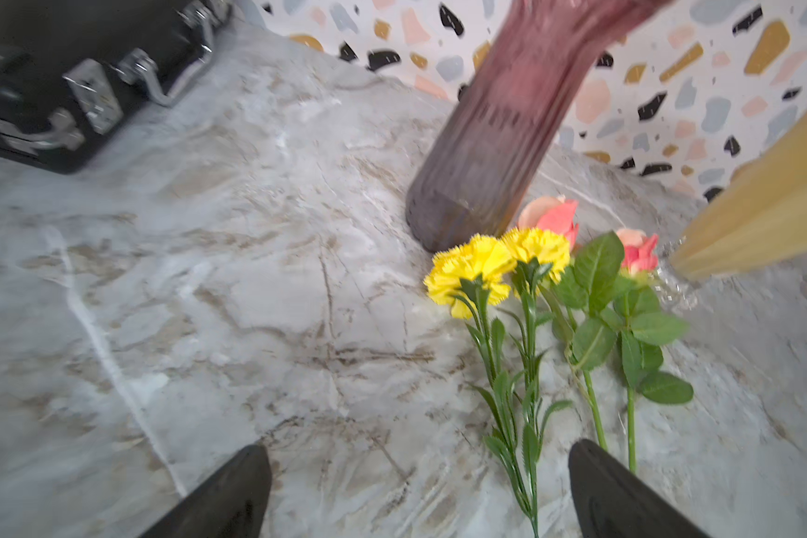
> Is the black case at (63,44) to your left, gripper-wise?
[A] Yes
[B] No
A
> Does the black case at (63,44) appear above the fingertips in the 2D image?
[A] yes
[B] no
A
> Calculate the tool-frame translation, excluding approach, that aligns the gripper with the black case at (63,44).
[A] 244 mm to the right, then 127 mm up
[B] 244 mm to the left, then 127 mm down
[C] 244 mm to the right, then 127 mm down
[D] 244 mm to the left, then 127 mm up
D
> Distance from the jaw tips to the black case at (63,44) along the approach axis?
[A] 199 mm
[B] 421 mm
A
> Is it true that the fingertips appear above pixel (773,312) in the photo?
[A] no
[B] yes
A
